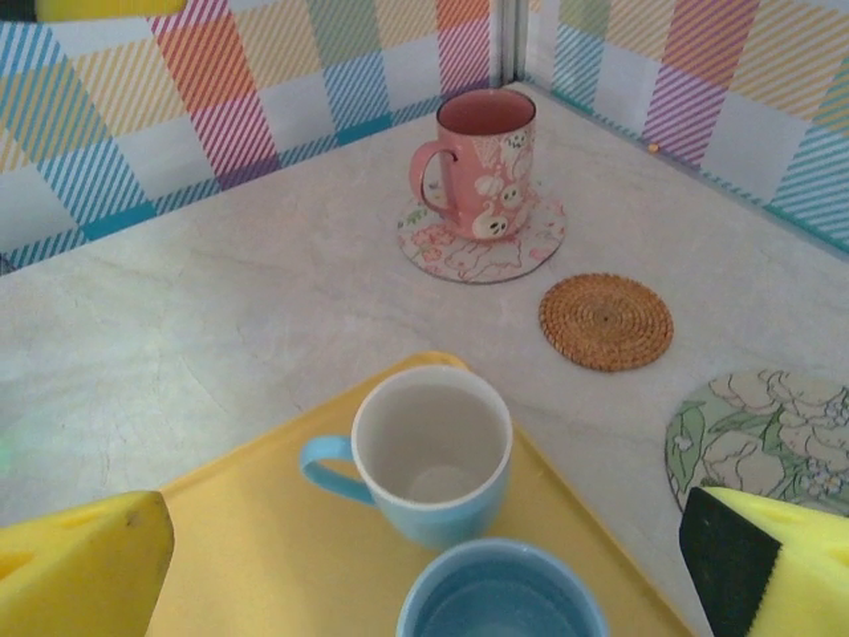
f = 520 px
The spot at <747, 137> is 42 mm above the work surface.
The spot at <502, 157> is 98 mm above the work surface.
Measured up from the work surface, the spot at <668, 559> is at 0 mm.
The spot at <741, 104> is 70 mm above the work surface.
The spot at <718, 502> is 258 mm above the work surface.
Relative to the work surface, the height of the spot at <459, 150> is 106 mm.
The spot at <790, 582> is 266 mm above the work surface.
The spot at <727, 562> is 254 mm above the work surface.
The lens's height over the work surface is 343 mm.
